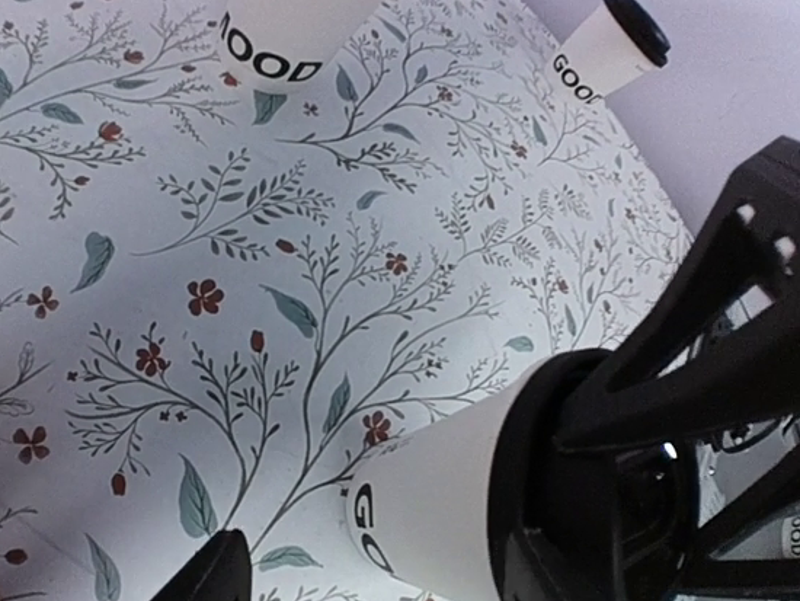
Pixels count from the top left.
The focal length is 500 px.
Is my end effector aligned on the wide white paper coffee cup @ [425, 523] inside 20 millimetres?
1) Yes
2) No
-> 2
How much approach distance remains between the fingertips and the wide white paper coffee cup @ [425, 523]?
1) 32 millimetres
2) 54 millimetres
-> 1
